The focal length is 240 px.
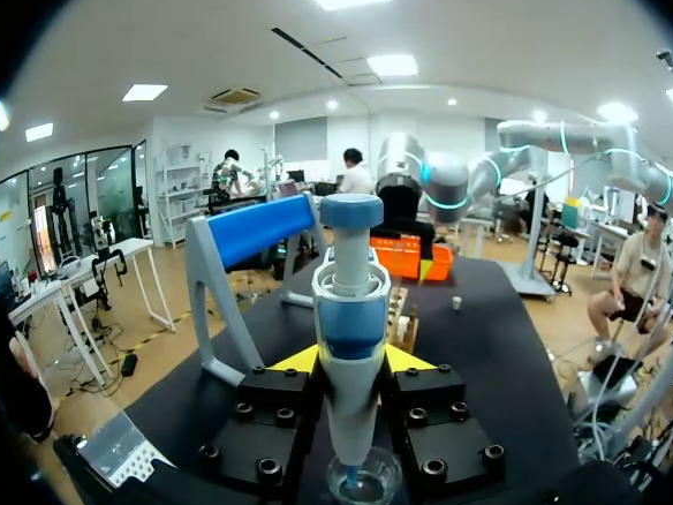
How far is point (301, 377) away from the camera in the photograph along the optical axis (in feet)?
0.250

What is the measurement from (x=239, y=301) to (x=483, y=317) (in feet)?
6.358

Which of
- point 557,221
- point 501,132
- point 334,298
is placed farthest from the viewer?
point 557,221

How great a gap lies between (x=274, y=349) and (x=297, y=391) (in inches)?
16.07

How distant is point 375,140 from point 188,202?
426.7 cm

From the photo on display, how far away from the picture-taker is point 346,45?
6.833 feet

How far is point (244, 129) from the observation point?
17.241ft

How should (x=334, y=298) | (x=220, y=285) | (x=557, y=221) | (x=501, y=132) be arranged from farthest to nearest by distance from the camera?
(x=557, y=221) → (x=501, y=132) → (x=220, y=285) → (x=334, y=298)

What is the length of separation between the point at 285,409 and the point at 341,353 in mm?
29

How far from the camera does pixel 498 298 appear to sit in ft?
1.863

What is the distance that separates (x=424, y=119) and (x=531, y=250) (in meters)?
3.984

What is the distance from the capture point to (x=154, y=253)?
356.9cm

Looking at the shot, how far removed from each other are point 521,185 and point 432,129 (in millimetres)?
2331

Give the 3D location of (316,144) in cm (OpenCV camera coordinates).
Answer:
(-53.4, -273.4, 578.5)

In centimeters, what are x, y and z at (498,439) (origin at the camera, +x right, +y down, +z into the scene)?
(21.6, 25.7, 20.2)

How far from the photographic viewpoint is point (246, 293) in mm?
2082

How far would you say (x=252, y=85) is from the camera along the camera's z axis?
3099mm

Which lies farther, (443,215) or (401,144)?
(443,215)

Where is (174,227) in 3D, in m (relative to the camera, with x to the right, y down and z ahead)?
(-3.058, -0.469, 3.871)

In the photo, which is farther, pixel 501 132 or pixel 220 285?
pixel 501 132

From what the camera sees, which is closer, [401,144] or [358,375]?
[358,375]

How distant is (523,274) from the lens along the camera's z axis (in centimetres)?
206.9

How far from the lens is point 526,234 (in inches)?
155.56
